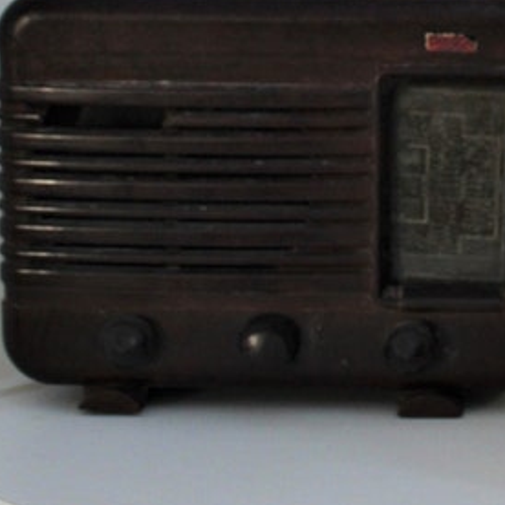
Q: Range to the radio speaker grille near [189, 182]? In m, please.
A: About 1.27m
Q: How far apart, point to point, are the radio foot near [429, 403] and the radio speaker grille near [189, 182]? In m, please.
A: About 0.14m
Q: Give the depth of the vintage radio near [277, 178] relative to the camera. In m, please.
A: About 1.27m
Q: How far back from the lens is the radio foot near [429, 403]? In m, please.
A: About 1.28m
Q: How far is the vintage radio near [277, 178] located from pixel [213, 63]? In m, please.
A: About 0.06m
